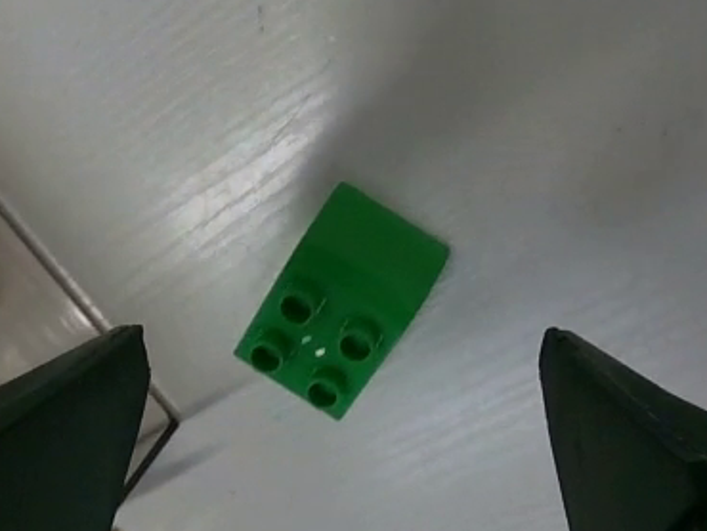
Right now, the green lego near [360, 276] is 2.6 cm from the gripper tips.
